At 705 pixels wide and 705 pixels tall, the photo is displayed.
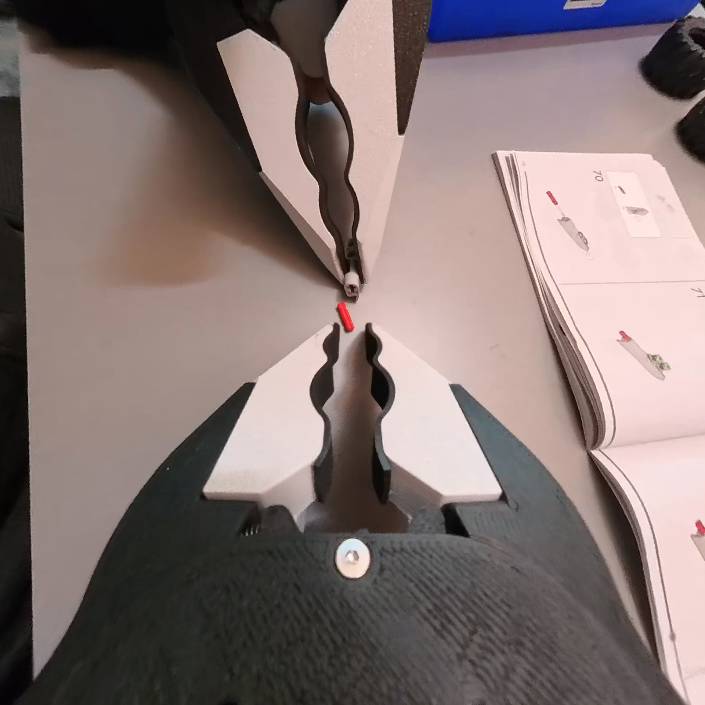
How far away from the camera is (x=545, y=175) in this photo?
0.202 m

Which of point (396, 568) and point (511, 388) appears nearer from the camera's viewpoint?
point (396, 568)

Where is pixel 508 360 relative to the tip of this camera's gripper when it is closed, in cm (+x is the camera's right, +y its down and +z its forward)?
(8.6, 1.9, 1.1)

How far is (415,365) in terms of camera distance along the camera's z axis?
10.3 centimetres

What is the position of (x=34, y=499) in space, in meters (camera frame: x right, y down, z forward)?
(-0.130, 0.060, 0.121)

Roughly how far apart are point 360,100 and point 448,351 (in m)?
0.118

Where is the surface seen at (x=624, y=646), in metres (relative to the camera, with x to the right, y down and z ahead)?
(0.040, 0.043, 0.044)

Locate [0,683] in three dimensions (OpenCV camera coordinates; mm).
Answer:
(-133, 125, 112)

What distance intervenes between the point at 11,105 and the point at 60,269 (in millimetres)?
174

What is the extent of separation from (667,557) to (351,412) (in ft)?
0.509

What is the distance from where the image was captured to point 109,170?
16.7 cm

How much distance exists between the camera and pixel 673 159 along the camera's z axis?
0.225 metres

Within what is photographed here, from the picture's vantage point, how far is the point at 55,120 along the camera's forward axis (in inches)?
6.74

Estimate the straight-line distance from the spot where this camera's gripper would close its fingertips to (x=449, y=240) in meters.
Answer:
0.086

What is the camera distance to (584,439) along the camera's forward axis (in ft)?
0.510

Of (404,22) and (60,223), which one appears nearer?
(404,22)

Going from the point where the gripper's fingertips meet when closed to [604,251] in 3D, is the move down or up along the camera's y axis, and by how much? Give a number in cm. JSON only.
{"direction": "up", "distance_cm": 5.0}

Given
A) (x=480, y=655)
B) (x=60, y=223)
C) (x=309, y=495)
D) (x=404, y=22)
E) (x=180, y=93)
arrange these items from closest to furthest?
1. (x=480, y=655)
2. (x=309, y=495)
3. (x=404, y=22)
4. (x=60, y=223)
5. (x=180, y=93)

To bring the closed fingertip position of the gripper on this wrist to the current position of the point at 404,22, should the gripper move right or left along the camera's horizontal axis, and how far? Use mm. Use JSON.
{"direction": "right", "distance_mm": 18}

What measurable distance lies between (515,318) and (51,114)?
0.965 feet

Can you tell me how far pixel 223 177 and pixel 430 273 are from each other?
0.442ft

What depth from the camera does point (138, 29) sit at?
0.598 ft

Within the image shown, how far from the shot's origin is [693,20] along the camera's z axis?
0.766 ft

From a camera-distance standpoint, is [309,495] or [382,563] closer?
[382,563]

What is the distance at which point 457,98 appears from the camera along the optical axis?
0.710 feet

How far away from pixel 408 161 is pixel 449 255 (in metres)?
0.072

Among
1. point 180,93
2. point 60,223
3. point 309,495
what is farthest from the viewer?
point 180,93
